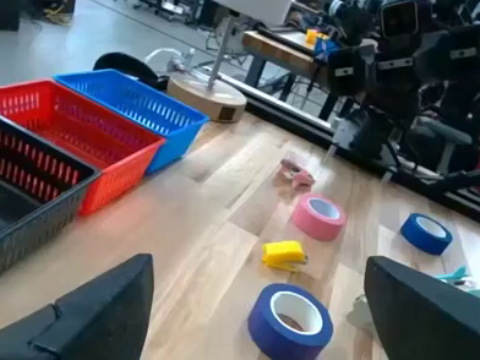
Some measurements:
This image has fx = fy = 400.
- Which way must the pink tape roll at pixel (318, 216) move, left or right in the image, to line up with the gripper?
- Left.
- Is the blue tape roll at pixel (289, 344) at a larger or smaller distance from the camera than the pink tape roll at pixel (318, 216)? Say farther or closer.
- Closer.
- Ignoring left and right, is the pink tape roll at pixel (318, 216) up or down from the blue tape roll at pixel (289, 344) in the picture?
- Up.
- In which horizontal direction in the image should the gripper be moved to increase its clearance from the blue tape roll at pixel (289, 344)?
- Left.
